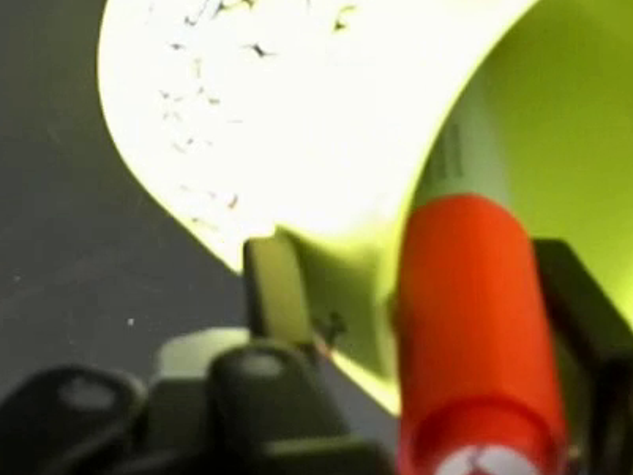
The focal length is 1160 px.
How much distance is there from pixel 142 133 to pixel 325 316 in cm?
6.2

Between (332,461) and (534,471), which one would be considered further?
(534,471)

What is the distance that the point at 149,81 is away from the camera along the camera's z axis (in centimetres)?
20.7

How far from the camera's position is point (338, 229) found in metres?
0.162

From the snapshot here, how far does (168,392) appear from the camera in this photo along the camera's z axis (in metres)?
0.129

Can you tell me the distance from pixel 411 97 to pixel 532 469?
0.157 ft

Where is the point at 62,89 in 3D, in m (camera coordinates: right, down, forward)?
(-0.050, -0.029, 0.224)

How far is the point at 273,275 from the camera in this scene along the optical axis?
0.153 metres

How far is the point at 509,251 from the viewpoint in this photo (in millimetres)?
162

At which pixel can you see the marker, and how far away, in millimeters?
(477, 324), 149 millimeters

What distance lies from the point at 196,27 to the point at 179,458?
94 millimetres

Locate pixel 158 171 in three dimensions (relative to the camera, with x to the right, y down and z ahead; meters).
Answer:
(-0.030, -0.013, 0.218)

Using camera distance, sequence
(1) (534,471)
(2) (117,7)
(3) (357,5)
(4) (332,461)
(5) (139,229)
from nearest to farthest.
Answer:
1. (4) (332,461)
2. (1) (534,471)
3. (3) (357,5)
4. (2) (117,7)
5. (5) (139,229)

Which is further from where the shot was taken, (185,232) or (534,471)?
(185,232)

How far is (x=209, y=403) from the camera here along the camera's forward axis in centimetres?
12.4

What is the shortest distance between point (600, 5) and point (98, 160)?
0.102 meters

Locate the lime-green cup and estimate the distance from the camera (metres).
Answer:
(278,68), 0.172 metres

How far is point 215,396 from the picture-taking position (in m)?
0.123

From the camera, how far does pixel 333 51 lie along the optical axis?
0.162m
